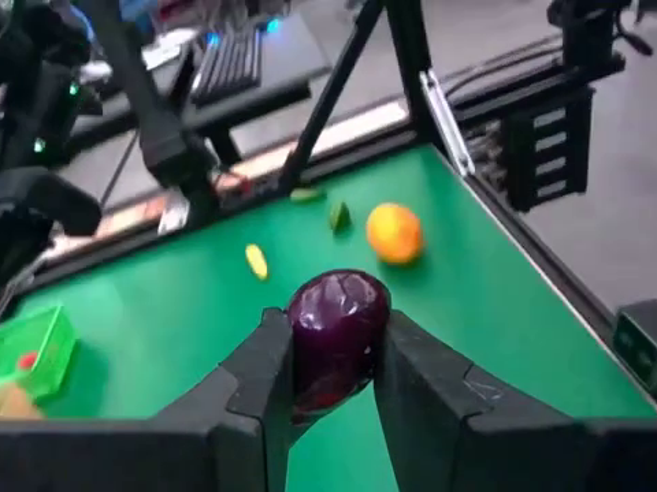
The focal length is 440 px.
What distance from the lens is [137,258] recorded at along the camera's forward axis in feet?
2.240

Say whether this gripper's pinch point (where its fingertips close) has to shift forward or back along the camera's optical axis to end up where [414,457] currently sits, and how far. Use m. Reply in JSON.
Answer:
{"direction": "back", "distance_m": 0.032}

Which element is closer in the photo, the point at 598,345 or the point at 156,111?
the point at 598,345

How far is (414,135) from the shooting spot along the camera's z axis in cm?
67.3

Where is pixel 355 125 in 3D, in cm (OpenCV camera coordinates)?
(4.3, -20.6, 76.1)

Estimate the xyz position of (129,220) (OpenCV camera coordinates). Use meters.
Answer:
(-0.359, -0.046, 0.770)

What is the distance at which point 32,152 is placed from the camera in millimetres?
306

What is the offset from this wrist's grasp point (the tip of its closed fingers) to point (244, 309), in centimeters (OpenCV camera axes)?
(-10.1, 5.5, 40.7)

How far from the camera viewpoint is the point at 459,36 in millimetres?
3189

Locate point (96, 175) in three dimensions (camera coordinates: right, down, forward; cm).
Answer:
(-179.8, -54.7, 328.7)

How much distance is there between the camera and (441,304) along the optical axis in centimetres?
43.9

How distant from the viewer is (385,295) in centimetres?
10.1

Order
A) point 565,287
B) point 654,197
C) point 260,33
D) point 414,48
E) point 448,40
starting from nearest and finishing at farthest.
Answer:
1. point 565,287
2. point 414,48
3. point 260,33
4. point 654,197
5. point 448,40

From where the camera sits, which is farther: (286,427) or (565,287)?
(565,287)

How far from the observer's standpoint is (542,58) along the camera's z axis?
0.741 metres

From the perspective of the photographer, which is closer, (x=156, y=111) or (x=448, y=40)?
(x=156, y=111)

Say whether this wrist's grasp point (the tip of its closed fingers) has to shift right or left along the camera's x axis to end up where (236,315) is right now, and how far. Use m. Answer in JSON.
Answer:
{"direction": "left", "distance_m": 0.111}

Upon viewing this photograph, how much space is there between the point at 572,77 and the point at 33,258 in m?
0.702

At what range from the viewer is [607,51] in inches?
25.29

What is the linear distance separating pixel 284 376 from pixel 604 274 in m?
1.612

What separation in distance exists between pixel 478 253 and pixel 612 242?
1.298 m

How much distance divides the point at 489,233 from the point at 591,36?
356 millimetres

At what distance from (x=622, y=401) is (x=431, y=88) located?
1.404ft

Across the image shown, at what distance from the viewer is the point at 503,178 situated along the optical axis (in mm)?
727

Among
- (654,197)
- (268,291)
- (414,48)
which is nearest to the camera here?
(268,291)

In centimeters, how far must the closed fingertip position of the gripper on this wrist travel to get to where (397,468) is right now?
3.5

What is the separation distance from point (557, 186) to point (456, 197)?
0.278m
